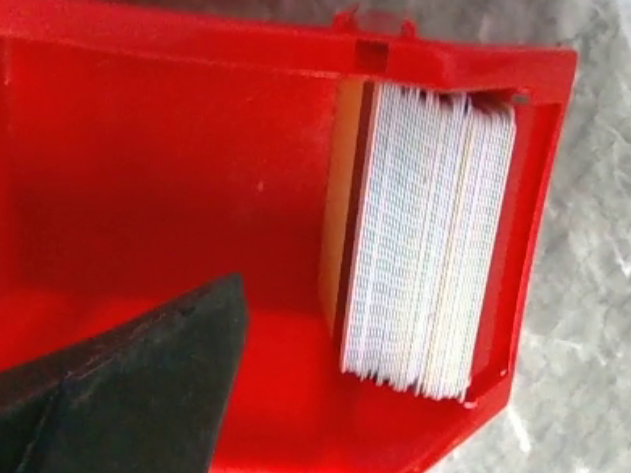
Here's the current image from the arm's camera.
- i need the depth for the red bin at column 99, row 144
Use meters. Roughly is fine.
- The camera is 0.24 m from the red bin at column 99, row 144.
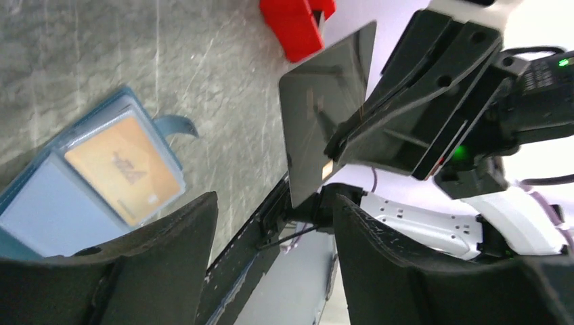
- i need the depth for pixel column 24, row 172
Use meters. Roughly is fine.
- The camera is 0.18 m from pixel column 24, row 172.
